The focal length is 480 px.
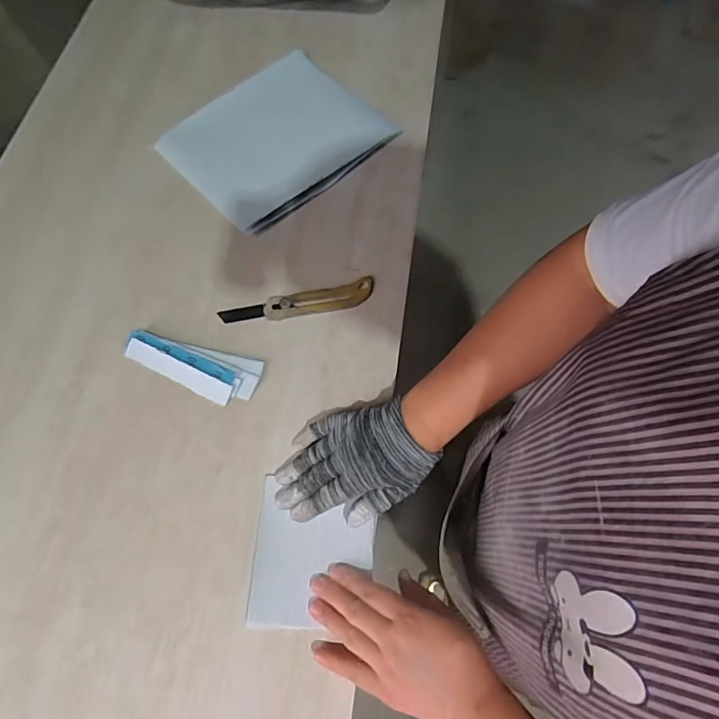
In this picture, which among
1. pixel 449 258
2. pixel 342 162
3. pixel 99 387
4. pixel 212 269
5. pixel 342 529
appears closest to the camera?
pixel 342 529

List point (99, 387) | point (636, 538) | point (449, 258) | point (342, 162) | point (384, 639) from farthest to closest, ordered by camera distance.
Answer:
point (449, 258)
point (342, 162)
point (99, 387)
point (384, 639)
point (636, 538)

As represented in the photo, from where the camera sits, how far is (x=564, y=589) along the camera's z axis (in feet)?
0.964

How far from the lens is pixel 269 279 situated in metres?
0.589

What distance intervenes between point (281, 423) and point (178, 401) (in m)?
0.116

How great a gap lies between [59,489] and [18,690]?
175 mm

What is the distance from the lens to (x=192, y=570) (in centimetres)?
47.1

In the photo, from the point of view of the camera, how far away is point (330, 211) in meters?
0.636

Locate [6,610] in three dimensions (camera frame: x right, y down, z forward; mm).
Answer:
(-335, 238, 460)

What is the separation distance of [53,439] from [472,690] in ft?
1.547

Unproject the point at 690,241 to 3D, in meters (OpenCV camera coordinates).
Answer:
(0.206, -0.073, 0.302)

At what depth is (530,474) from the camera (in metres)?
0.366

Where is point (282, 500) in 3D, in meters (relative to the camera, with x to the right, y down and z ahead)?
(-0.077, 0.141, 0.486)

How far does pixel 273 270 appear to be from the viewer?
59.3cm

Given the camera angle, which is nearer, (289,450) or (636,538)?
(636,538)

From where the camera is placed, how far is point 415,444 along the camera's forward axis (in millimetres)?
459

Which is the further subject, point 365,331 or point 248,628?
point 365,331

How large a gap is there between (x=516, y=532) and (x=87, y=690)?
0.404 metres

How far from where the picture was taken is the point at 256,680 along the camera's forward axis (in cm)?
43.6

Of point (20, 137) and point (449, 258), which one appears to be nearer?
point (20, 137)

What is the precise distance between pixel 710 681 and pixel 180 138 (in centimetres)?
73.9

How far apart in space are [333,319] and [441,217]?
6.108 ft

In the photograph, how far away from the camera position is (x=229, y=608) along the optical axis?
0.455m
